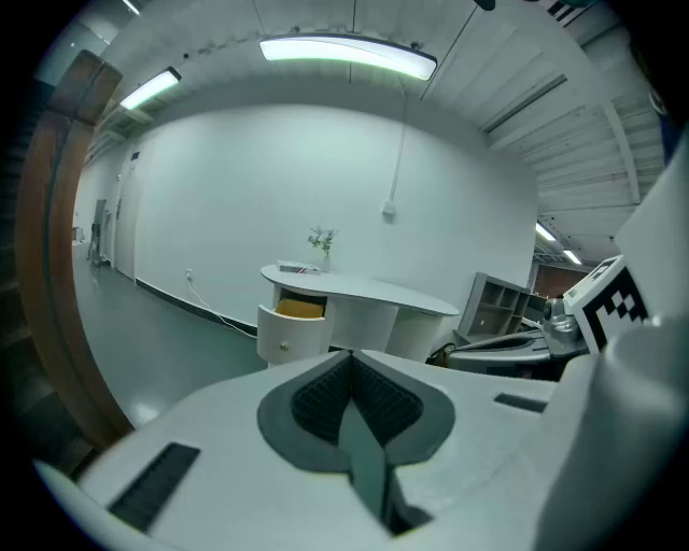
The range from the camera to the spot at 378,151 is 1141 millimetres.
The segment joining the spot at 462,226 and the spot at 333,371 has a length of 1641 millimetres.
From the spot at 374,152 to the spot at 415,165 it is 362 millimetres.
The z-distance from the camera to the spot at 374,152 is 1142 millimetres.
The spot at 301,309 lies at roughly 836 millimetres from the camera.
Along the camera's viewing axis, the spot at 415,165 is 1168 millimetres out.
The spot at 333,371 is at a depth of 85 millimetres.
